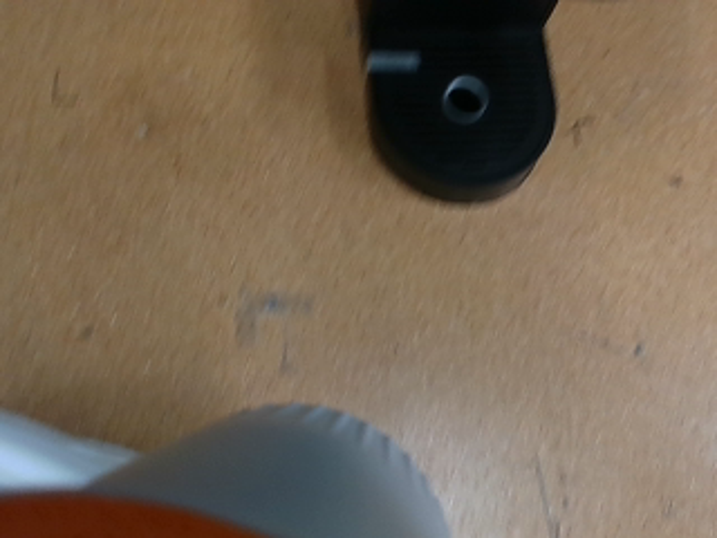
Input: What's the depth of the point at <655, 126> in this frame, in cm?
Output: Approx. 47.7 cm.
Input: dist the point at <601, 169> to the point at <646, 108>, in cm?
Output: Approx. 6.0 cm.
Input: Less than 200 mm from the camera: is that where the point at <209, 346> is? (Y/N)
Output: N.
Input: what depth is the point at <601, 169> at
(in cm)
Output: Approx. 46.2 cm.
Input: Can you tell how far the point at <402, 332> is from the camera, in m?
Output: Approx. 0.413 m.
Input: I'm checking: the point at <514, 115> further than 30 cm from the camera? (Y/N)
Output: Y.
